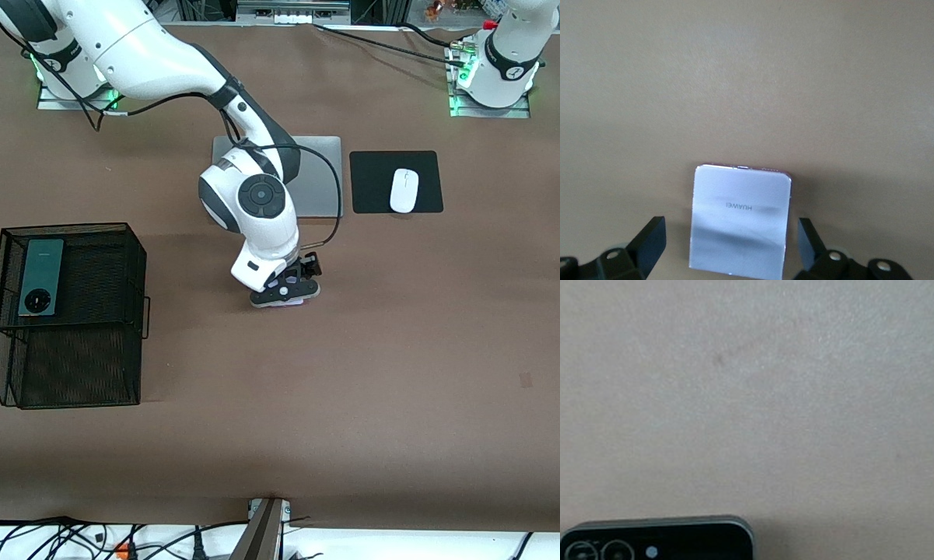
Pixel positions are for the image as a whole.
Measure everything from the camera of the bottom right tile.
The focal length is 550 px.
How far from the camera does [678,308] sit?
204 mm

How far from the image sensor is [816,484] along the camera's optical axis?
203 millimetres

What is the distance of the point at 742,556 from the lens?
18.4 centimetres

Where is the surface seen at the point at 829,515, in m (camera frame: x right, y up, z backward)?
(0.029, -0.035, -0.203)

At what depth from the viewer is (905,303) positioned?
207mm

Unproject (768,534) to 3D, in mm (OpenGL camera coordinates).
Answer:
(8, -42, -202)

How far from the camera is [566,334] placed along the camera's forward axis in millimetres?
202

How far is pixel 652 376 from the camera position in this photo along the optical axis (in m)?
0.20

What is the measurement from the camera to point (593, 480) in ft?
0.66

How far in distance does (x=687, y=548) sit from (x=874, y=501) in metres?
0.07

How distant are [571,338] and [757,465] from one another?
0.09 metres

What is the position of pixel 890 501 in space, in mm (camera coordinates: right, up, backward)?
(51, -30, -204)

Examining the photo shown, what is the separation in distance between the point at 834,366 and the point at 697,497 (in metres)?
0.07

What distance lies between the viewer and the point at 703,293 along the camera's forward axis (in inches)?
8.04

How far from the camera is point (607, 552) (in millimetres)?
178

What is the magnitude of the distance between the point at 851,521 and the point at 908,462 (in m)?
0.03

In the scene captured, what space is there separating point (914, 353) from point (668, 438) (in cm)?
9.4

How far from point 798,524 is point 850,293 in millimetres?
86
